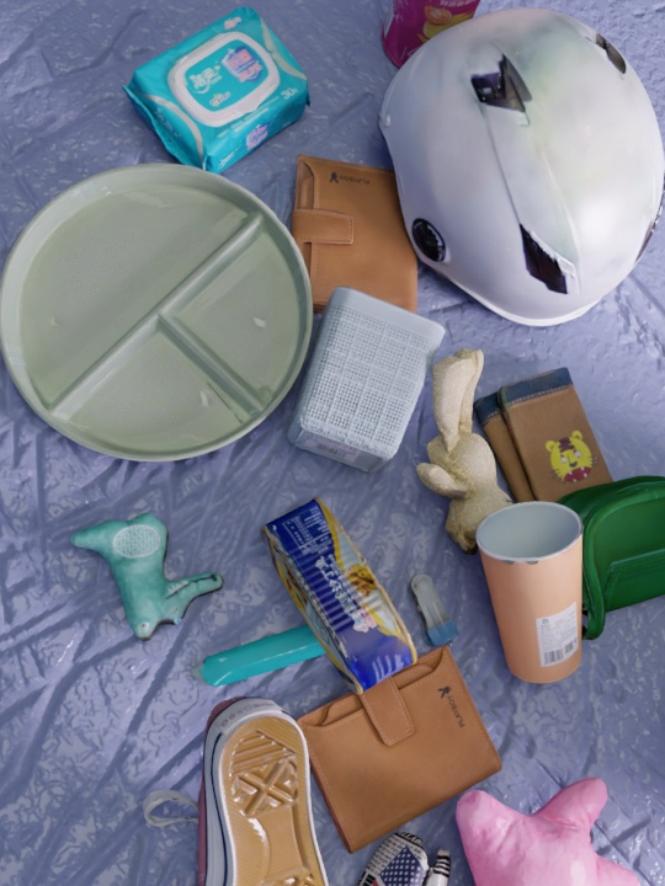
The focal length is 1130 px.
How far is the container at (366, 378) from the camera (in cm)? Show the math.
Endpoints: (390, 303), (328, 458)
Real size ≈ 12.8 cm
Apparent size = √((390 - 328)² + (458 - 303)²) = 167 px
Distance = focal length · real size / apparent size = 1130 · 12.8 / 167 = 86.6 cm
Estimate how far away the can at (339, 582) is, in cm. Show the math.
Endpoints: (288, 511), (388, 678)
Real size ≈ 14.1 cm
Apparent size = √((388 - 288)² + (678 - 511)²) = 195 px
Distance = focal length · real size / apparent size = 1130 · 14.1 / 195 = 81.7 cm
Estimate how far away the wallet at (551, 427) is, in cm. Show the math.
Endpoints: (514, 382), (561, 499)
Real size ≈ 10.4 cm
Apparent size = √((561 - 514)² + (499 - 382)²) = 126 px
Distance = focal length · real size / apparent size = 1130 · 10.4 / 126 = 93.3 cm
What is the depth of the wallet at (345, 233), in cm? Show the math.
Endpoints: (318, 157), (318, 311)
Real size ≈ 12.6 cm
Apparent size = 311 - 157 = 154 px
Distance = focal length · real size / apparent size = 1130 · 12.6 / 154 = 92.5 cm
